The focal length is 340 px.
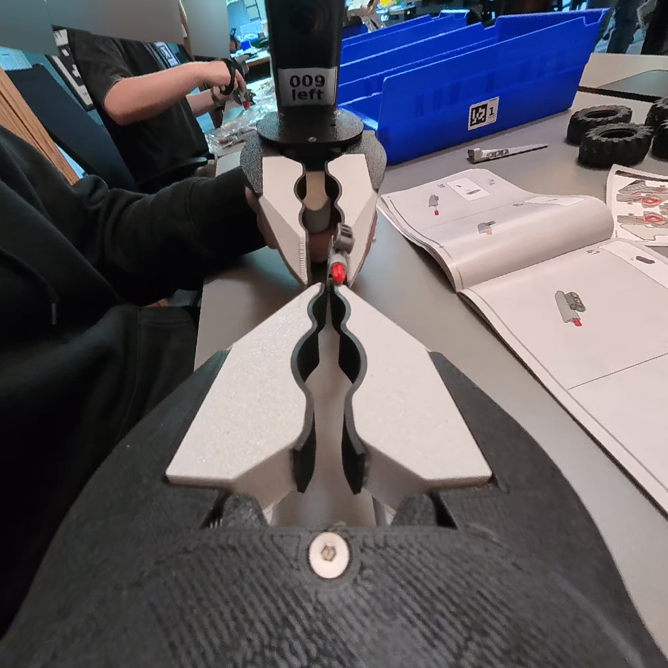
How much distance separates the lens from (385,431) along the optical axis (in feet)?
0.242

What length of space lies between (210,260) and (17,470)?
0.223 metres

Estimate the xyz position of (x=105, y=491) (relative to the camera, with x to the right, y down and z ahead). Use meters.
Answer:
(-0.041, 0.028, 0.062)

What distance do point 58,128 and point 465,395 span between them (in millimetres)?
1424

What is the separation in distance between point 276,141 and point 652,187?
0.321 metres

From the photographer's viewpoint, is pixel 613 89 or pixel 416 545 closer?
pixel 416 545

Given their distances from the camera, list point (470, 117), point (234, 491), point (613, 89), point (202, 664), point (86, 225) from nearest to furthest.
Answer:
point (202, 664), point (234, 491), point (86, 225), point (470, 117), point (613, 89)

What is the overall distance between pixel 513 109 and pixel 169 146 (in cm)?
99.2

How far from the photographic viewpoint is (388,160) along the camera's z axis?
446mm

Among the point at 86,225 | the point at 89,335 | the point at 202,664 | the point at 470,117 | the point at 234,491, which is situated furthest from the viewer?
the point at 470,117

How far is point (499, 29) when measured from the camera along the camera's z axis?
53.4cm

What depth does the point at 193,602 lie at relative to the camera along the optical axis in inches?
1.83

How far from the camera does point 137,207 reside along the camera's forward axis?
12.81 inches

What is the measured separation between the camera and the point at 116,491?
0.062 meters

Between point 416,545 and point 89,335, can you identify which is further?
point 89,335

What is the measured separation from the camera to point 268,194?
18.8 cm

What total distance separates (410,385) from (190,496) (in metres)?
0.052

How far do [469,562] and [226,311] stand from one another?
0.912 feet

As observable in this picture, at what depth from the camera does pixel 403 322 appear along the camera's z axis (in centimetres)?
24.5

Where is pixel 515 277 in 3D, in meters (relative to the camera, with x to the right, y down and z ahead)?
(0.131, -0.042, 0.247)

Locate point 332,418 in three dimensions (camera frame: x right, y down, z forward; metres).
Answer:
(-0.001, 0.049, 0.202)

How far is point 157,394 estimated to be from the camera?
0.256 m

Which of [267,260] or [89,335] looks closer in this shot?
[89,335]
